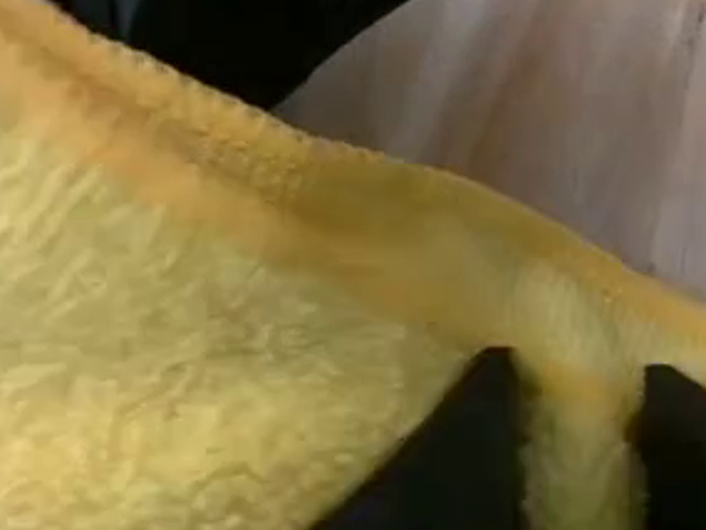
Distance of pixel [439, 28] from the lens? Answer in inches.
The camera is 5.1 in from pixel [439, 28].

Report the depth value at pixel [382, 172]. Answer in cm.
It's 11.0 cm away.

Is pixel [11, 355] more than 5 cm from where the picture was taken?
Yes.

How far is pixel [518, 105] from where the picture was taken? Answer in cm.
Estimated at 12.4 cm.

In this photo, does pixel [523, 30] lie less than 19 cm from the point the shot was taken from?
Yes.

